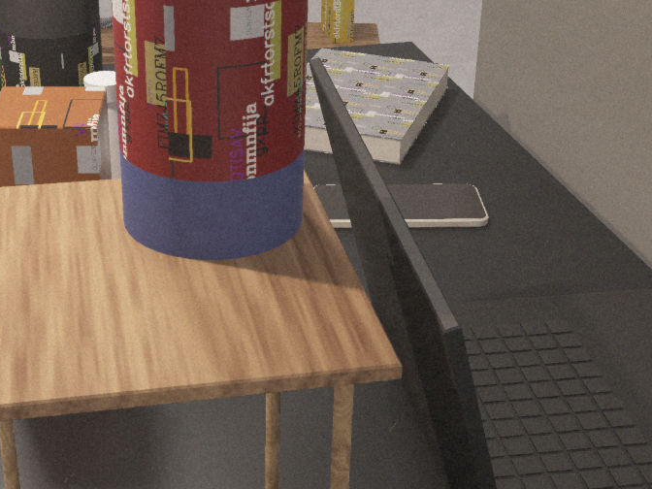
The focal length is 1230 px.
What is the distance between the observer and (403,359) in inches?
31.28

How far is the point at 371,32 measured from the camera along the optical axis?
7.934 ft

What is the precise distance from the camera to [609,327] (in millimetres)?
914

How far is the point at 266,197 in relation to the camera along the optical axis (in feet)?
1.844

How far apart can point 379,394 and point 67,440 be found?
214mm

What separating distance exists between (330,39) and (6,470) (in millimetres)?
1770

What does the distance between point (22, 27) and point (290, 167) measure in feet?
1.697

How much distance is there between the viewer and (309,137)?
120.1 centimetres

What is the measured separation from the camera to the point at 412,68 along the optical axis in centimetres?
134.2

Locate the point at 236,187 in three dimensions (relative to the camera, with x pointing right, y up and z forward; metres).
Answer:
(-0.040, 0.025, 0.552)

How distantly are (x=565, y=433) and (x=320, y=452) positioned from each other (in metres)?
0.159

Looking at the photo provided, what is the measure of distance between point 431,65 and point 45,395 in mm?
944

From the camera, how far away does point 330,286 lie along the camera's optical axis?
54.9cm

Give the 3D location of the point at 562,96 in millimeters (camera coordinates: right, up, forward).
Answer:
(256, 161, 1340)

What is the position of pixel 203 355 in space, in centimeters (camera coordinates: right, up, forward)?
(-5.0, -4.5, 49.8)

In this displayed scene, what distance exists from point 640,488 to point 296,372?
0.345m

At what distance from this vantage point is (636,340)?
89.9 centimetres

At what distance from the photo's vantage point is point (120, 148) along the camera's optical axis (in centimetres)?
57.2
